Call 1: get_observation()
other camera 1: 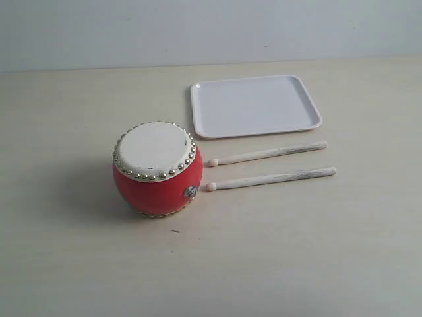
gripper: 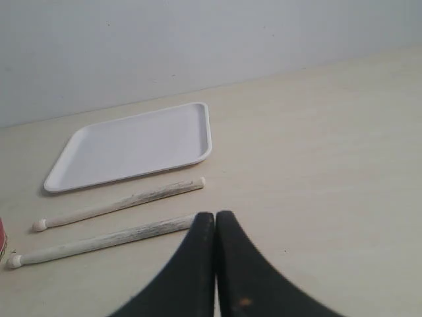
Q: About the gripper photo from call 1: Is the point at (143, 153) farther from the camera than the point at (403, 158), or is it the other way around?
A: the point at (143, 153)
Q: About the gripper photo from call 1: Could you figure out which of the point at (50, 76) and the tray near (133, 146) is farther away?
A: the point at (50, 76)
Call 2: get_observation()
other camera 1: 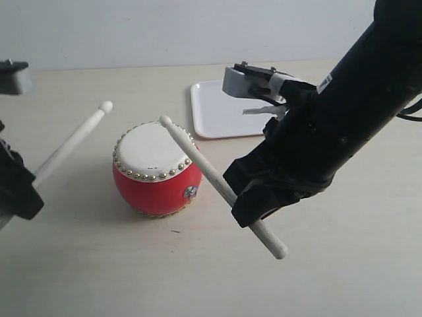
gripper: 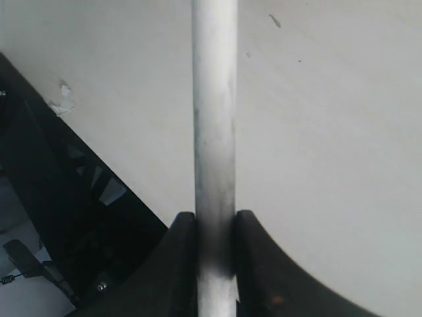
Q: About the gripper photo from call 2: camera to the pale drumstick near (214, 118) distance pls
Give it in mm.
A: 98 mm
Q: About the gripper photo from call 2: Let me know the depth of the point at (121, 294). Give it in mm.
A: 70 mm
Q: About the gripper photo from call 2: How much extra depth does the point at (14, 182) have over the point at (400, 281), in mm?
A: 214 mm
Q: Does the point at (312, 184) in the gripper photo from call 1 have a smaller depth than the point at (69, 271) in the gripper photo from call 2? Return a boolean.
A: true
